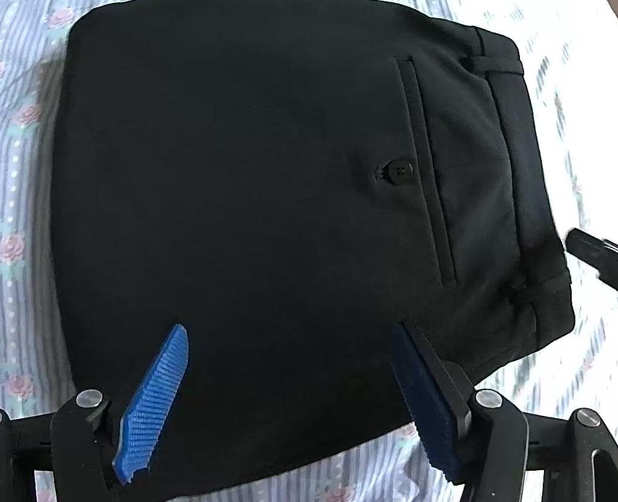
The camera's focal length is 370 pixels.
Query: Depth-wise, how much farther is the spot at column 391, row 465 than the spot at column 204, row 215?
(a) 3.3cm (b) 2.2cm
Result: a
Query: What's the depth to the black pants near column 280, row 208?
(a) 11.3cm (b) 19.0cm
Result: b
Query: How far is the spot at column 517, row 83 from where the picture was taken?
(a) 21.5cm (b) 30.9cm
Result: a
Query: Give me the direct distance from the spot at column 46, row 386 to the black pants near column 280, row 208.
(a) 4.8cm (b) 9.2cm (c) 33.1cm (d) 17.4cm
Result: d
